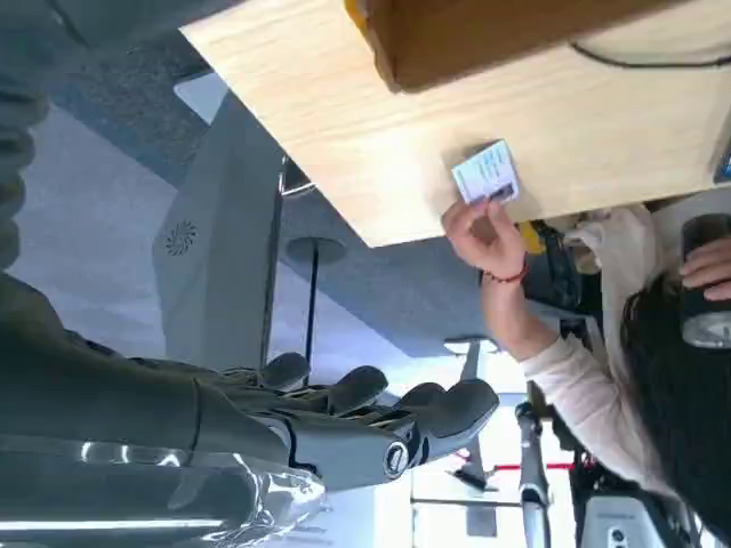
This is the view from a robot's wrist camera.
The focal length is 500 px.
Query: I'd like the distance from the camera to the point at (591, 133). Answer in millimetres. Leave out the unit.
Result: 453
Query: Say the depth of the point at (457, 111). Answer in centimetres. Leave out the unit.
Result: 42.8
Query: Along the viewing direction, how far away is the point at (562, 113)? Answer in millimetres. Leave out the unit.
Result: 431
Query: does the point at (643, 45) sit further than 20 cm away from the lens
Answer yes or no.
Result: yes
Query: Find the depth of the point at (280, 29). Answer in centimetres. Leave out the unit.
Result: 35.1
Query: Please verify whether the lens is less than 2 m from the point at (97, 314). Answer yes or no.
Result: no
